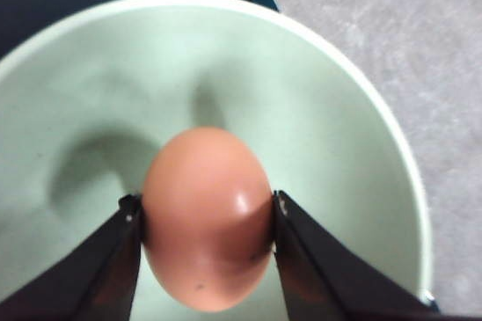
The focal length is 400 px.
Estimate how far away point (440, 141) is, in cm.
20.3
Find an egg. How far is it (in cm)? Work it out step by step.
Location: (207, 196)
Opposite edges: (144, 219), (272, 219)
Size in the image = 272 − 144 = 128 px
Actual size ≈ 3.7 cm
Depth = focal length × actual size / size in the image = 400 × 3.7 / 128 = 11.6 cm
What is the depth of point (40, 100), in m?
0.114
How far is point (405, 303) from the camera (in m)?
0.072
